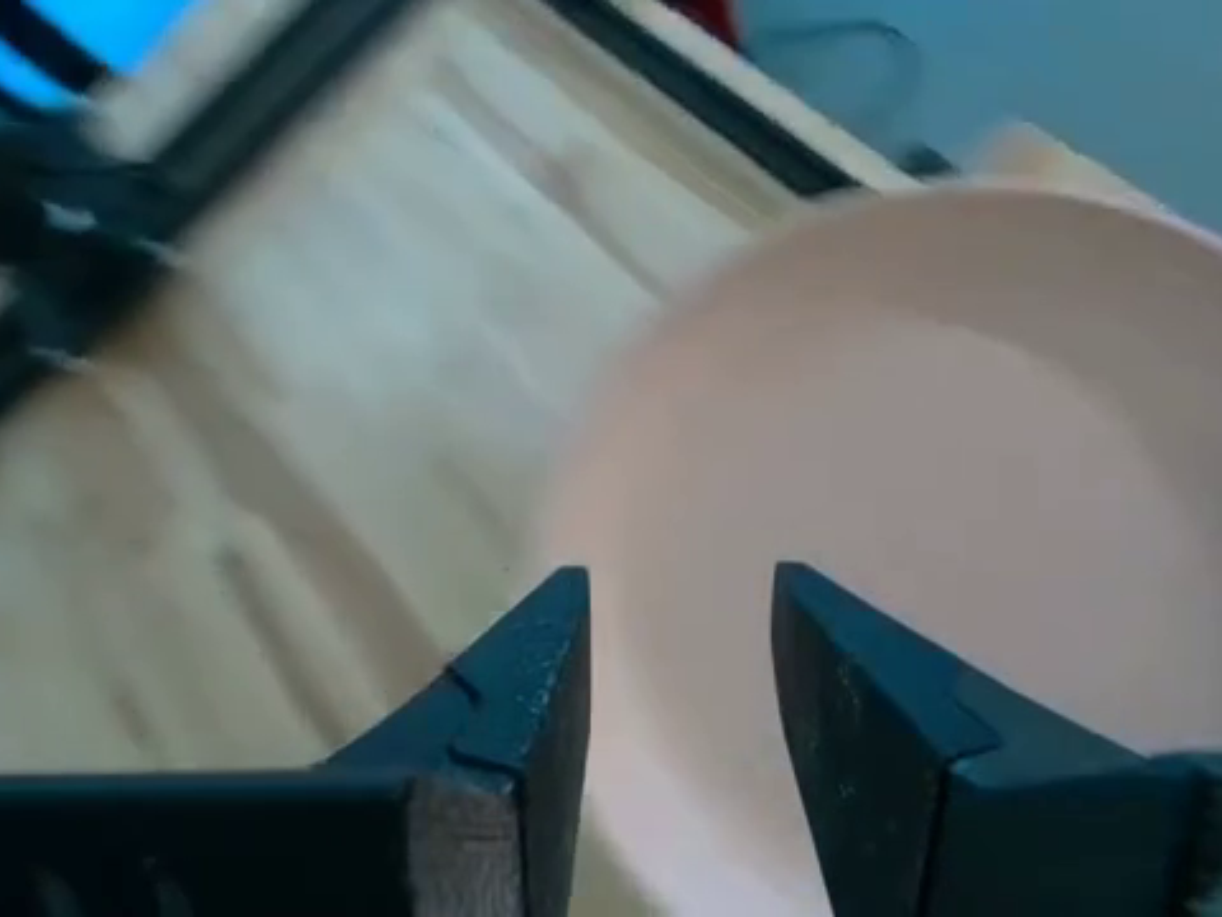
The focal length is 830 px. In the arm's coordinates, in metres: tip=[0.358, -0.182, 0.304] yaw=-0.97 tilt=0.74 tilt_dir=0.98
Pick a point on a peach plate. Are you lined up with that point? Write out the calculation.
Peach plate: pixel (999, 459)
Going straight down, the gripper lands at: (837, 697)
Gap right in the image ~ 0.059 m
Gap up in the image ~ 0.054 m
Image right, in the arm's axes = (cos(yaw), sin(yaw)) = (cos(-0.97), sin(-0.97)) = (0.565, -0.825)
Image up, in the arm's axes = (-sin(yaw), cos(yaw)) = (0.825, 0.565)
Move = gap right * image right + gap up * image up = 0.059 * (0.565, -0.825) + 0.054 * (0.825, 0.565) = (0.078, -0.018) m
Target = tip + move = (0.358, -0.182) + (0.078, -0.018) = (0.436, -0.200) m
Distance to move = sqrt(0.078**2 + (-0.018)**2) = 0.080 m
Lined up (within 0.02 m)? 0.080 >= 0.02, so no
